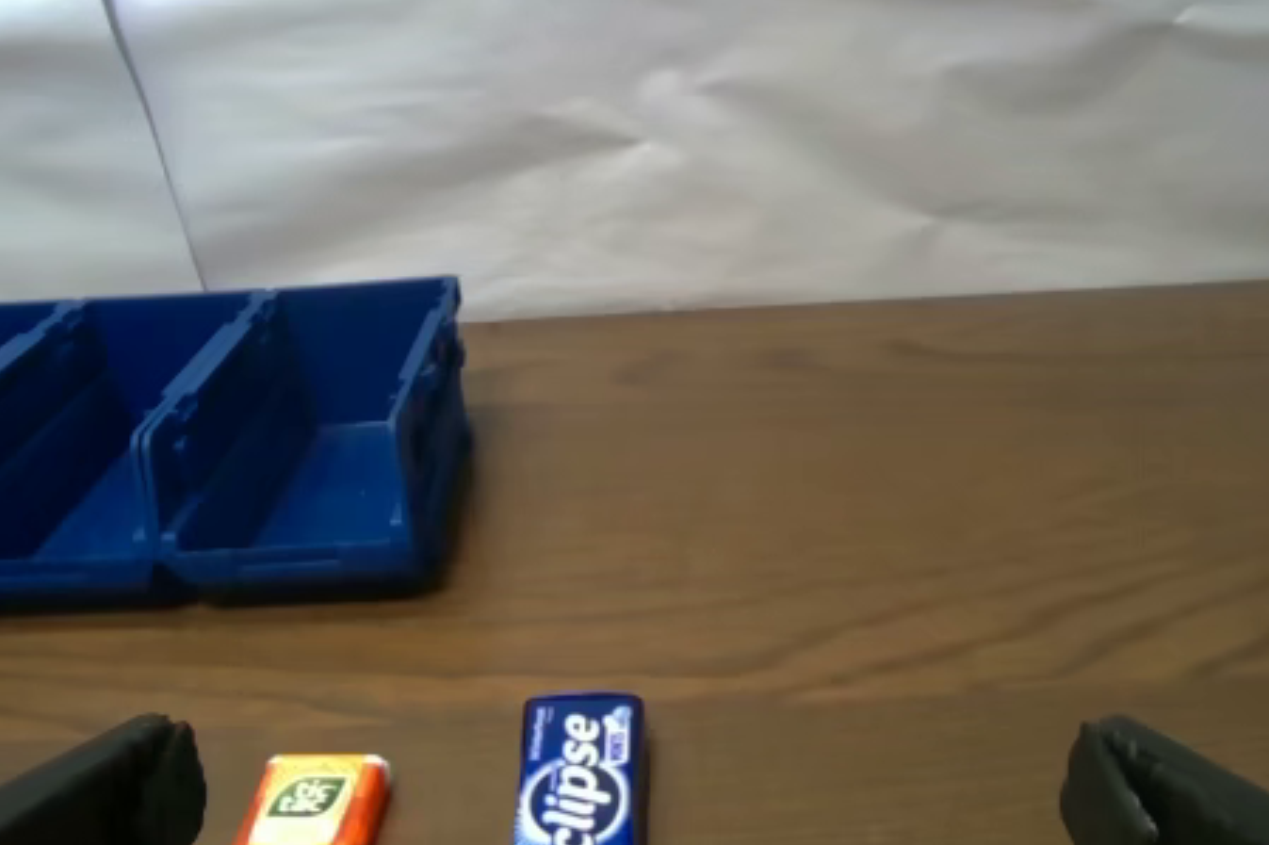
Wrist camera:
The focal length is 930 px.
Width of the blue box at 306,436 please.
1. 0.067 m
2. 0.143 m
2

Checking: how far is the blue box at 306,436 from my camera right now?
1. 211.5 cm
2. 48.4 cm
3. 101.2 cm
2

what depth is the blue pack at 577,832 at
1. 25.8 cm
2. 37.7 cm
1

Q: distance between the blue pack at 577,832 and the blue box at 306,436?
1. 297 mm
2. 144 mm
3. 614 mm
1

